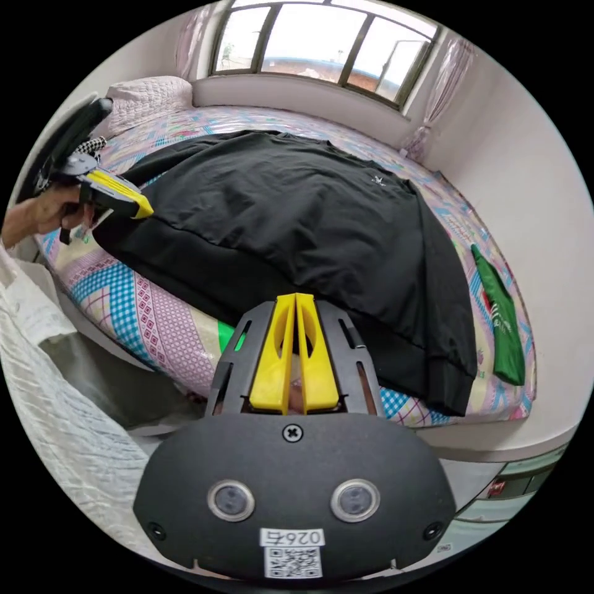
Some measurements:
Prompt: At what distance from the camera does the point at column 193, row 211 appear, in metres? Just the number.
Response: 0.274

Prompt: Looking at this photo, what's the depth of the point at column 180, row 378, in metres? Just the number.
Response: 0.193

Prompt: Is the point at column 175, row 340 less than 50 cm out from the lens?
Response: Yes.

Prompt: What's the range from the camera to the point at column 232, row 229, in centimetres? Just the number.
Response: 26.3

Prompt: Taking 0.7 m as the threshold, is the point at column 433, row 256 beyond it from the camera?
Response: No.

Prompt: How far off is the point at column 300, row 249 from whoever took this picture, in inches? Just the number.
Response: 11.2

